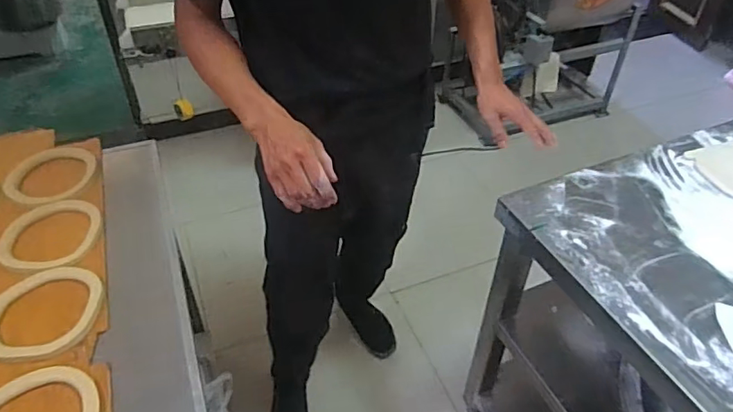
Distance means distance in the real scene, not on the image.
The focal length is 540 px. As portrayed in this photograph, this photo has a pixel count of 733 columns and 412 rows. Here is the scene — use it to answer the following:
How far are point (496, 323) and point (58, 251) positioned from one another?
92.1 centimetres

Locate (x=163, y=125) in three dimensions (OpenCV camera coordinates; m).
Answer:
(-0.999, -0.400, 2.598)

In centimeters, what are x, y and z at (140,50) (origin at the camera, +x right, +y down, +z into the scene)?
(-72.6, -50.2, 167.1)

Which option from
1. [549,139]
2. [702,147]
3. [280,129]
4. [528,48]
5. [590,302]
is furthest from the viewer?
[528,48]

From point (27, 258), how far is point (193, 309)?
2.094 ft

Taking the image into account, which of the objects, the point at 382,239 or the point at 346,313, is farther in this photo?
the point at 346,313

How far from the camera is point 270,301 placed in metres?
1.261

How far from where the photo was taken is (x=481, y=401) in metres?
1.506

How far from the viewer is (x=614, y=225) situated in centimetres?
101.8

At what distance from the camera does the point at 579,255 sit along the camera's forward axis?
957mm

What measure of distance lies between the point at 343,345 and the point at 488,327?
53.1 cm

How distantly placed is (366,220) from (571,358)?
21.87 inches

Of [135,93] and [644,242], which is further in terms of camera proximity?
[135,93]

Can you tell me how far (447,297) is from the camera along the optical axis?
181.5cm

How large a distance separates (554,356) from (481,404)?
326mm

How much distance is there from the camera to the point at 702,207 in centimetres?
106.5

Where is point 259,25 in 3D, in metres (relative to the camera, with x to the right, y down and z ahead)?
(-0.178, -0.301, 0.864)

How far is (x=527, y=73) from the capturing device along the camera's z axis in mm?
2469

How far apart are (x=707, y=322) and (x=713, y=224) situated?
0.256 m

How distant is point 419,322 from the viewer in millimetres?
1807

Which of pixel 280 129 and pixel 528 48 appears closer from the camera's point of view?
pixel 280 129

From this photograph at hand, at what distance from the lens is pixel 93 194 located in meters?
1.018

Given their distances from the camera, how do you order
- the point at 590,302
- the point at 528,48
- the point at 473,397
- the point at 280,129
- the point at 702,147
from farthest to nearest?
the point at 528,48
the point at 473,397
the point at 702,147
the point at 590,302
the point at 280,129
